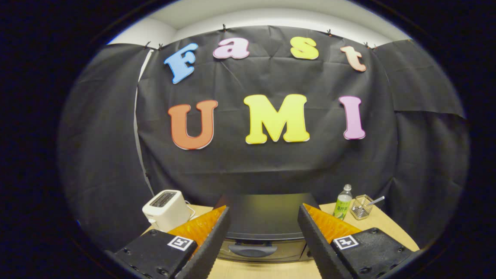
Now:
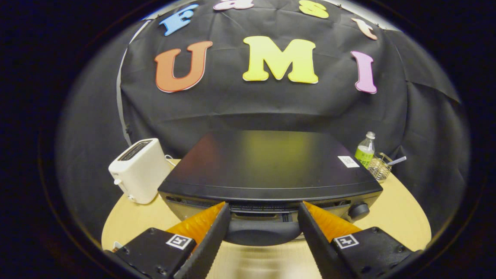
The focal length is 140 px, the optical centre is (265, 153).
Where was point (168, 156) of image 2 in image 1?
[187, 202]
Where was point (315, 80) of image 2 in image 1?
[307, 137]
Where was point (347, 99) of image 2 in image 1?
[337, 150]
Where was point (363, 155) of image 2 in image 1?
[342, 203]
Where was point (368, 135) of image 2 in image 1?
[345, 187]
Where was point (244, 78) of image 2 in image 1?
[247, 141]
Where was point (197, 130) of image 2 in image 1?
[210, 183]
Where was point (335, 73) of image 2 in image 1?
[325, 126]
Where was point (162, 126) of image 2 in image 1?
[180, 177]
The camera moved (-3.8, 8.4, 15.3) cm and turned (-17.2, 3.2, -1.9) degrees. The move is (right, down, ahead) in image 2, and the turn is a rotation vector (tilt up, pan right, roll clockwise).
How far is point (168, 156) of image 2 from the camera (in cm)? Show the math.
In image 1: (187, 202)
Lens distortion: too large to triangulate
Depth ≈ 58.6 cm
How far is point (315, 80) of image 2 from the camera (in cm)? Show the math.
In image 1: (307, 137)
Lens distortion: too large to triangulate
Depth ≈ 53.1 cm
